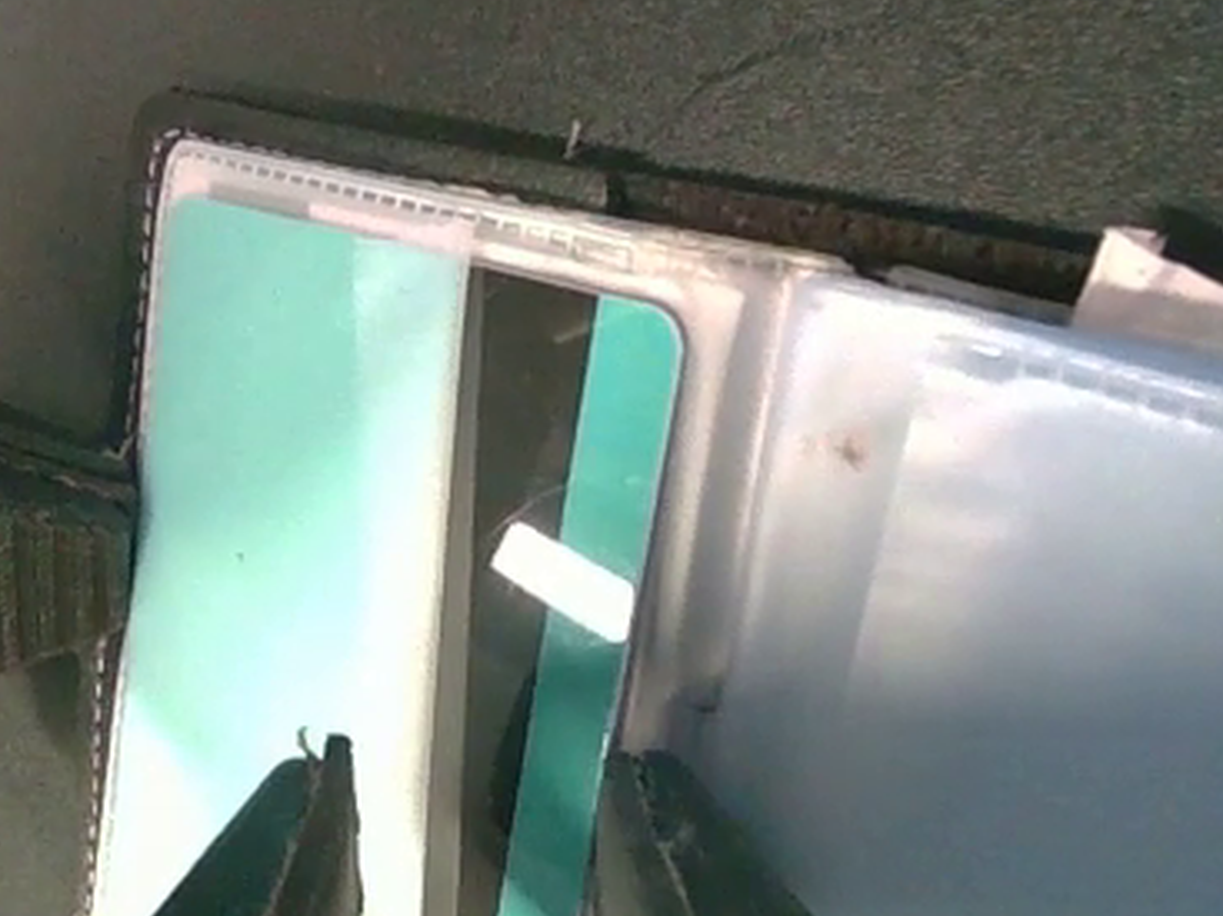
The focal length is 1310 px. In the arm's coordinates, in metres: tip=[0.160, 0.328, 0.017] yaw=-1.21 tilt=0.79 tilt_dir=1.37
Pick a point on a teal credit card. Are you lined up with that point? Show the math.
Teal credit card: at (401, 441)
Where the gripper would land if lowered vertically: (502, 814)
Error right in the image ≈ -0.010 m
Error up in the image ≈ 0.027 m
Image right, in the arm's axes = (cos(yaw), sin(yaw)) = (cos(-1.21), sin(-1.21)) = (0.353, -0.936)
Image up, in the arm's axes = (-sin(yaw), cos(yaw)) = (0.936, 0.353)
Move = error right × image right + error up × image up = -0.010 × (0.353, -0.936) + 0.027 × (0.936, 0.353) = (0.022, 0.019) m
Target = tip + move = (0.160, 0.328) + (0.022, 0.019) = (0.182, 0.347) m
Length of the move = √(0.022² + 0.019²) = 0.029 m
Lined up (within 0.02 m)? 0.029 ≥ 0.02, so no
